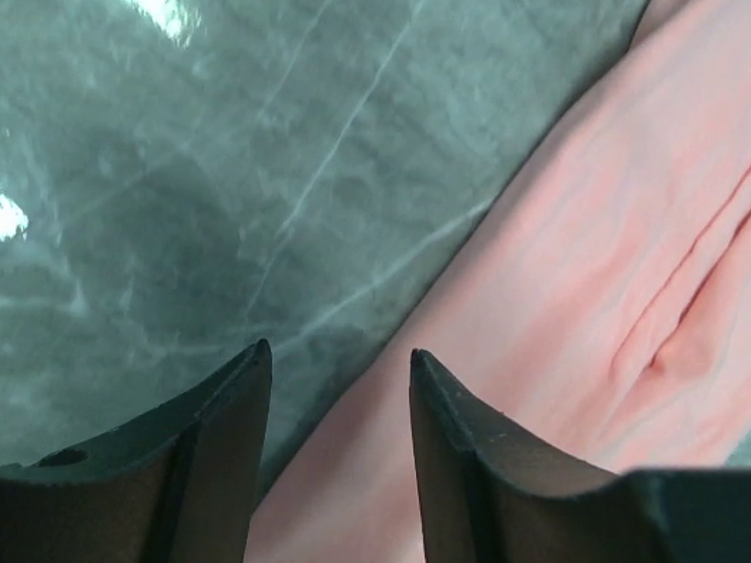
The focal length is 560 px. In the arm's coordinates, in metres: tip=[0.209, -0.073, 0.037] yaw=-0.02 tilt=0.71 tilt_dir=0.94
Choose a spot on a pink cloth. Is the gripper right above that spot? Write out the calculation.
Pink cloth: pixel (627, 304)
Going straight down, the gripper lands at: (301, 323)
Error right in the picture: about 0.140 m
Error up in the picture: about -0.012 m, after correcting for the viewing angle (in raw pixels, the point is above the landing spot)
Picture right, in the arm's axes = (cos(yaw), sin(yaw)) = (cos(-0.02), sin(-0.02)) = (1.000, -0.020)
Picture up, in the arm's axes = (-sin(yaw), cos(yaw)) = (0.020, 1.000)
Move = error right * picture right + error up * picture up = 0.140 * (1.000, -0.020) + (-0.012) * (0.020, 1.000) = (0.140, -0.015) m
Goal = tip + move = (0.209, -0.073) + (0.140, -0.015) = (0.349, -0.088) m
Distance to move = sqrt(0.140^2 + (-0.015)^2) = 0.141 m
Lined up (within 0.02 m)? 0.141 >= 0.02, so no
